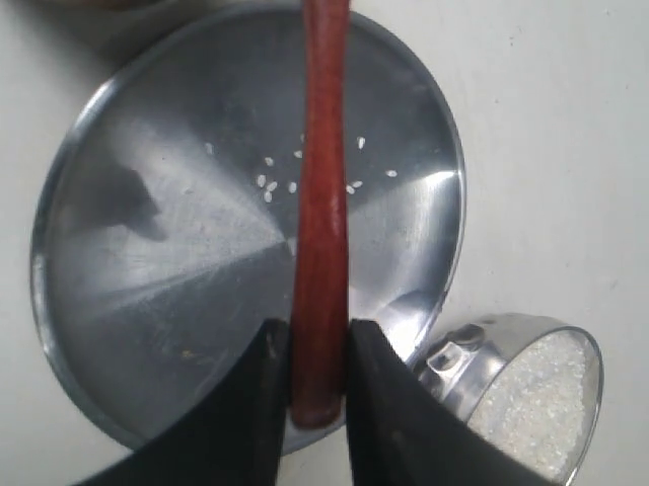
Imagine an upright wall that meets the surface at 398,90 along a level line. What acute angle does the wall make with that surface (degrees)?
62 deg
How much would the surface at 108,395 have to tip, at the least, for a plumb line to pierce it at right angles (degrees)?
36 deg
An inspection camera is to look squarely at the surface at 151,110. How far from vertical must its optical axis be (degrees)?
25 deg
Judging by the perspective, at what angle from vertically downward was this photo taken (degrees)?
38 deg
